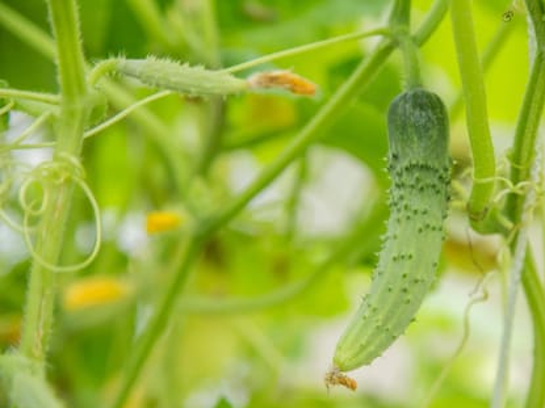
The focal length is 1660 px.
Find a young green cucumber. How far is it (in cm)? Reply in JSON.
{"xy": [405, 230], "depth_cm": 52.5}
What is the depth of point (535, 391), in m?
0.629
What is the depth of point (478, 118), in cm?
53.8
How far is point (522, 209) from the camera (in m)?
0.591
